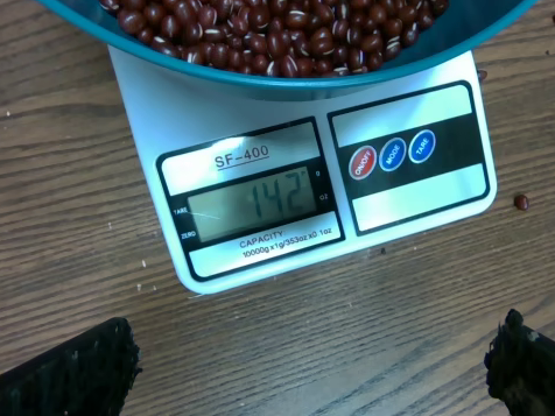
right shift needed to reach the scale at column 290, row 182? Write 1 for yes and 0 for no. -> 0
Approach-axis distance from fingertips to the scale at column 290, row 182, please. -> 81 millimetres
